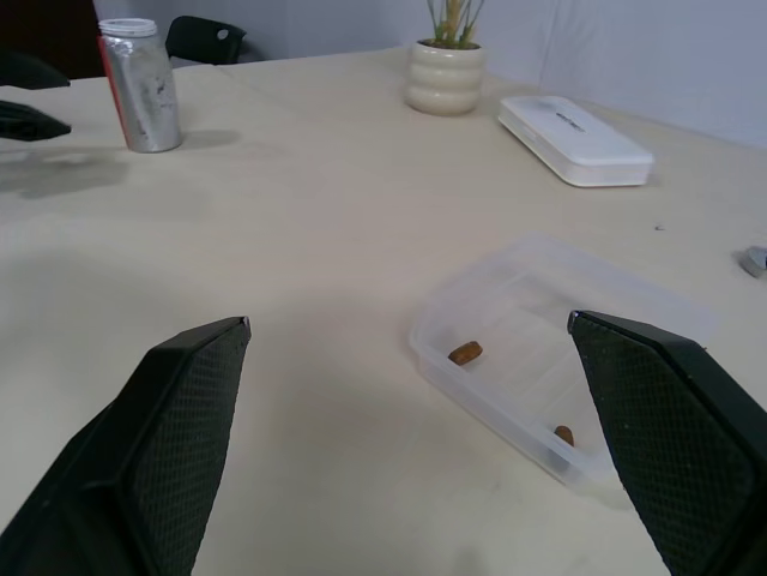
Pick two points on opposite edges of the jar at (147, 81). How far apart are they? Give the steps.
Actual size ≈ 5.4 cm
Edge pixels: (112, 92), (173, 74)
Size in the image = √((173 - 112)² + (92 - 74)²) = 64 px
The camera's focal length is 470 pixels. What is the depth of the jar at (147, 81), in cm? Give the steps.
Distance = focal length · actual size / size in the image = 470 · 5.4 / 64 = 39.7 cm
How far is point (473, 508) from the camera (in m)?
0.185
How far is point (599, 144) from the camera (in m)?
0.445
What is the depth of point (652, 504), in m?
0.073
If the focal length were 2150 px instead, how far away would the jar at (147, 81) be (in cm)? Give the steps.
Distance = focal length · actual size / size in the image = 2150 · 5.4 / 64 = 181.4 cm
